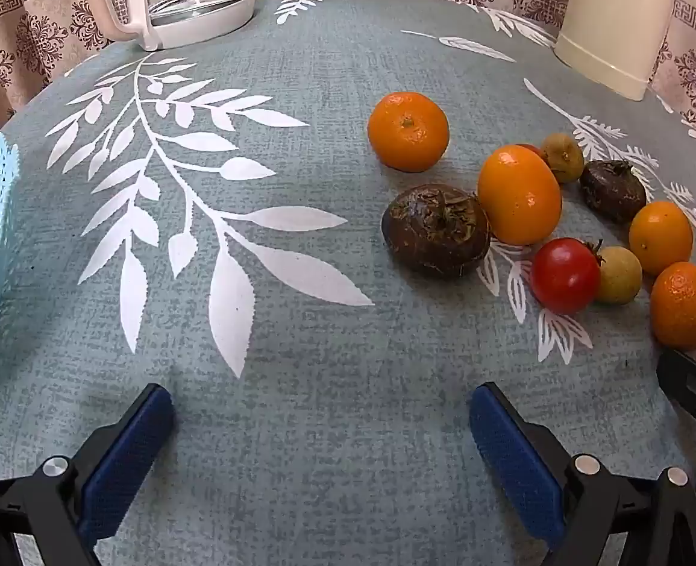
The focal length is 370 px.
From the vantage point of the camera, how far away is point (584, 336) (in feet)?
0.41

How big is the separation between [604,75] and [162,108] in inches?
16.76

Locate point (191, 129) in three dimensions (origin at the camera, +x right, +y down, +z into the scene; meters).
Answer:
(-0.093, -0.093, 0.196)

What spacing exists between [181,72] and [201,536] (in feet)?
1.01

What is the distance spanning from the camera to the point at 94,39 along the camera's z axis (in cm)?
40.1

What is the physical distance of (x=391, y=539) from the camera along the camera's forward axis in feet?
0.28

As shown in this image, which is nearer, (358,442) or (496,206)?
(358,442)

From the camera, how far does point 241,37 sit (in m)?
0.29

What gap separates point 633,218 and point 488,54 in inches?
8.44

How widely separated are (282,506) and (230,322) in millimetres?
64

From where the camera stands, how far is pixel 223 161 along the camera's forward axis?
6.96 inches

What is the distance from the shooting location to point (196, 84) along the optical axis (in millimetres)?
230

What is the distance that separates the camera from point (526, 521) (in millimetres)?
66

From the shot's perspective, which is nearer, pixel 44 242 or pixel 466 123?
pixel 44 242

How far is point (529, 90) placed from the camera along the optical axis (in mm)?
236

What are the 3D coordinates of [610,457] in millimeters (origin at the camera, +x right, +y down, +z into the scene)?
(94, 61, 96)

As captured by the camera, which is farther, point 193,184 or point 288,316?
point 193,184

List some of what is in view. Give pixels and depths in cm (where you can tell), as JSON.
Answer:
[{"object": "brown water chestnut", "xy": [436, 229]}, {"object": "oval orange fruit", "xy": [519, 194], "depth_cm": 13.1}, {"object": "red tomato", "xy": [564, 276], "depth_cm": 11.8}, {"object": "mandarin", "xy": [408, 131], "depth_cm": 15.5}]
